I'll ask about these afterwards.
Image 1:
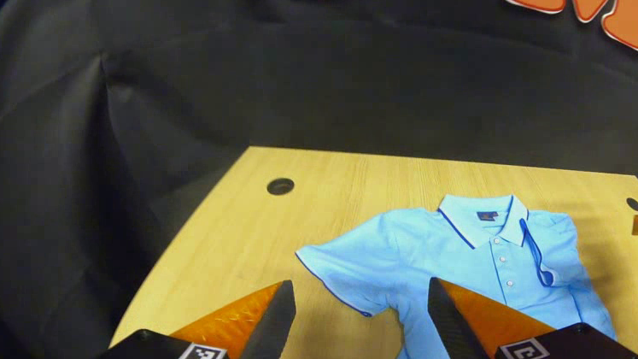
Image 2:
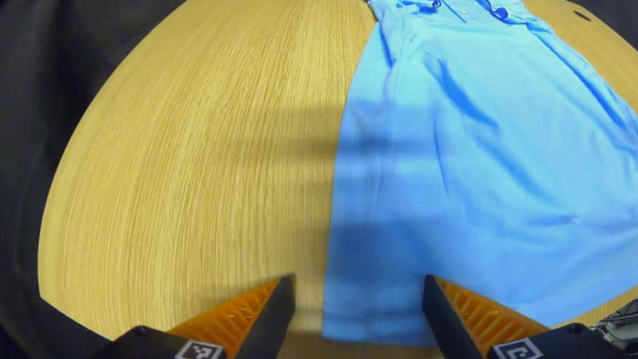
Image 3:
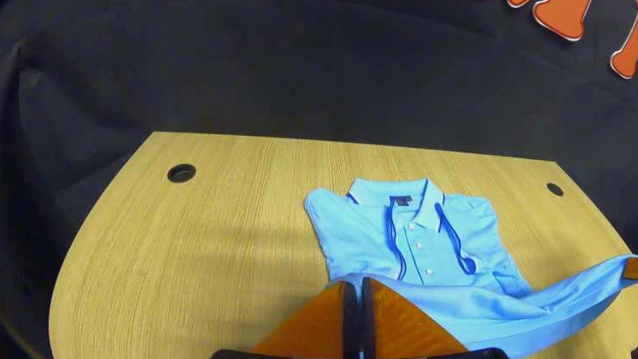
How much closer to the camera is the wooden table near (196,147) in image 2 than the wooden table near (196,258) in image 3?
13.0cm.
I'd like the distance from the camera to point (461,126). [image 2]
18.5cm.
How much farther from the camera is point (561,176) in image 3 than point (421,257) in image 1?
19.9cm.
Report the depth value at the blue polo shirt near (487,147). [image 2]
17.2cm.
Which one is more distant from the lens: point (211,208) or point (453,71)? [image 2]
Point (453,71).
